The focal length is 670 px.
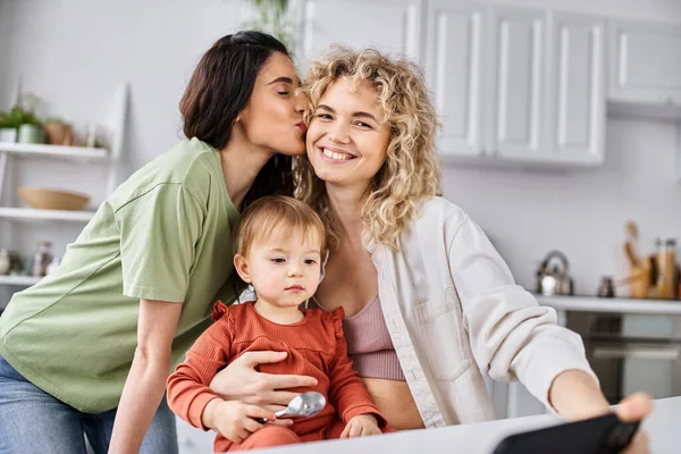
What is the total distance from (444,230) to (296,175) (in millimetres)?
492

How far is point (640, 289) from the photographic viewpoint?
3.95 metres

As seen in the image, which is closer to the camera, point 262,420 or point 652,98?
point 262,420

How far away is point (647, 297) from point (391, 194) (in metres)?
2.99

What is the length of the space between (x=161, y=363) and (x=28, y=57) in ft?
9.67

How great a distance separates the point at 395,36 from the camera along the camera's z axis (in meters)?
3.50

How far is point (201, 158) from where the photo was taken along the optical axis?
1409 mm

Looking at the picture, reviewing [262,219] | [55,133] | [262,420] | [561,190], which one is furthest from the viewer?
[561,190]

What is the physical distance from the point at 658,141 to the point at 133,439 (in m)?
3.93

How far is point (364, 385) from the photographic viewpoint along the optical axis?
1422 mm

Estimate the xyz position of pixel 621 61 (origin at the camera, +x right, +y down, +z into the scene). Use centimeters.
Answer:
(159, -93, 379)

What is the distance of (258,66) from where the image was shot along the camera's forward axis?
1544 mm

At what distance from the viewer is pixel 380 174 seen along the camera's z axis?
5.24 ft

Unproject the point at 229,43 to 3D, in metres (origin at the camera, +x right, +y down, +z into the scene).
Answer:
(-0.26, -0.43, 1.56)

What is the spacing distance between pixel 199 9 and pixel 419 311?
292 centimetres

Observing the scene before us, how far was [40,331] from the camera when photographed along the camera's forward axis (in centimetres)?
147

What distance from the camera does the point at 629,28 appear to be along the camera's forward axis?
3812 mm

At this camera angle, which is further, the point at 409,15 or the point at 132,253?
the point at 409,15

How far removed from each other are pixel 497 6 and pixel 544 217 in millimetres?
1300

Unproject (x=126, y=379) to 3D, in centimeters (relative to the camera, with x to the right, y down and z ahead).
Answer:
(-47, 34, 148)

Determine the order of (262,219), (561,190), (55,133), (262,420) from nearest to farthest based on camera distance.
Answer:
(262,420)
(262,219)
(55,133)
(561,190)

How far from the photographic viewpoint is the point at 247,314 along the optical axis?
4.35 ft

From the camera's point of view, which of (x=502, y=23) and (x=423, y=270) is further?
(x=502, y=23)
